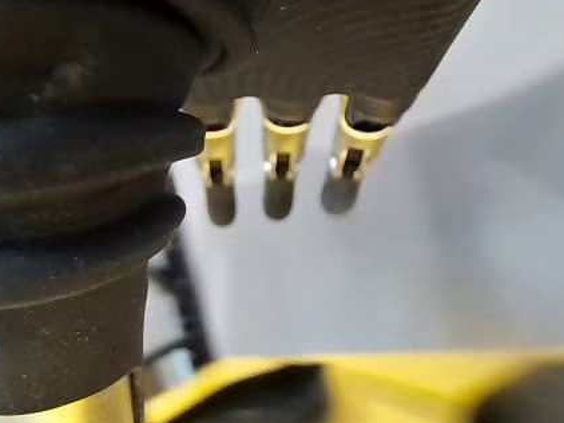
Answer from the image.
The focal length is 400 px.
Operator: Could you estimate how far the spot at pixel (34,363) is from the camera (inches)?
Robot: Roughly 2.1 inches from the viewpoint.
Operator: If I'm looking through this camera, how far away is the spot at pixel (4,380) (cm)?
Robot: Approximately 5.4 centimeters.
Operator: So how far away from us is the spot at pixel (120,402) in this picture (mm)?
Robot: About 69 millimeters.
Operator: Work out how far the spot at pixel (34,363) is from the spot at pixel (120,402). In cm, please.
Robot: My estimate is 2.0 centimeters.
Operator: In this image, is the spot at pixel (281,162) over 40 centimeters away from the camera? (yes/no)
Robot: no
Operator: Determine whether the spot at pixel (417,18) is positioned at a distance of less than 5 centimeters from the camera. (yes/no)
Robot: no
